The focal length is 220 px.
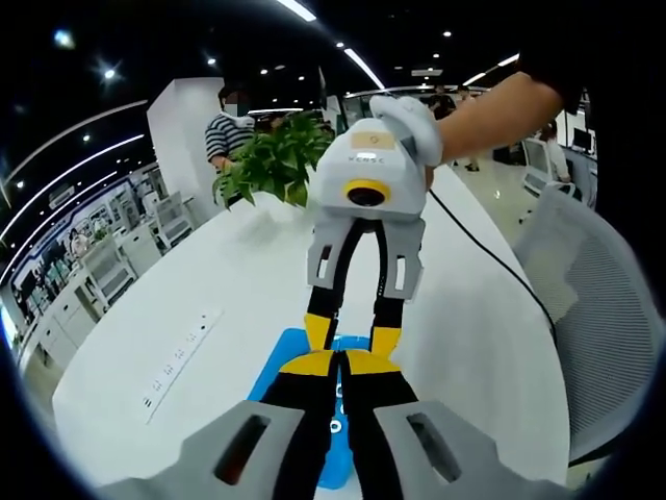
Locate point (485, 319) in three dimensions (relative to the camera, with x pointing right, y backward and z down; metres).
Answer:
(0.214, -0.256, 0.099)

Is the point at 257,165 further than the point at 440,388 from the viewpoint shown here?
Yes

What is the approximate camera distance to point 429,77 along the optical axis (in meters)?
3.90

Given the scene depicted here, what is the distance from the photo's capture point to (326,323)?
16.1 cm

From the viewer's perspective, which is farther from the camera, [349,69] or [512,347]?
[349,69]

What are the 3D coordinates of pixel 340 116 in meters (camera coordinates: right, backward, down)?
(0.027, -1.678, -1.188)

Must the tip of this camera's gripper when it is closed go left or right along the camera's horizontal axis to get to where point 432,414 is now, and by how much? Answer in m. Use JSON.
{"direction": "right", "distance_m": 0.025}

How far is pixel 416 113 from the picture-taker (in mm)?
106

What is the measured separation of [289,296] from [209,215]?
9.434ft

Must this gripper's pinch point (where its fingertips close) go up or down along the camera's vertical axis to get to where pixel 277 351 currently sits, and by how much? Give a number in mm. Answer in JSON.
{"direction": "down", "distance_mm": 60}

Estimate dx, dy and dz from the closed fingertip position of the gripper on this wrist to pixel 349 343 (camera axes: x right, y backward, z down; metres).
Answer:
(0.009, -0.119, 0.046)

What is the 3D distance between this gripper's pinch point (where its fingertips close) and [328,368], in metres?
0.03

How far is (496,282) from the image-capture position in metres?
0.30

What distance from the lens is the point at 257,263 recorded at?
521 mm

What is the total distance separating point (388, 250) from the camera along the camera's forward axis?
6.37 inches

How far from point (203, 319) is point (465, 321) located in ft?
1.54

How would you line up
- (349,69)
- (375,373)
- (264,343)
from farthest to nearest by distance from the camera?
1. (349,69)
2. (264,343)
3. (375,373)

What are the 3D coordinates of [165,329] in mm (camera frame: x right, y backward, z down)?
(-381, -354, 174)

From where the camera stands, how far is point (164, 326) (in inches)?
14.30

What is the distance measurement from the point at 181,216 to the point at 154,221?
0.41m

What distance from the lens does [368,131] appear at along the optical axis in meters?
0.11

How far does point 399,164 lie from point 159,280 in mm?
793

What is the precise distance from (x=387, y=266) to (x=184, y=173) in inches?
134.08

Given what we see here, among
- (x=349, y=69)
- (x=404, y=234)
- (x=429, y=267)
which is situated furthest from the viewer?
(x=349, y=69)

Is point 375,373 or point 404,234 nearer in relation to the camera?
point 375,373

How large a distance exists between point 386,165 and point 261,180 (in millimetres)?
532

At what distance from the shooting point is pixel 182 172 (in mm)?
2456
